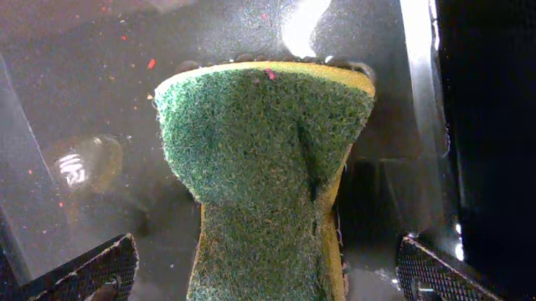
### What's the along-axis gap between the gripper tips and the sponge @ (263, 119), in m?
Roughly 0.007 meters.

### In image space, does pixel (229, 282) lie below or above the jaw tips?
Below.

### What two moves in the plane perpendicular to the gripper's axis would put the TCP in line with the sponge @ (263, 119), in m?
0.001 meters left, then 0.045 meters up.

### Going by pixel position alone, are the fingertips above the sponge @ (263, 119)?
No.

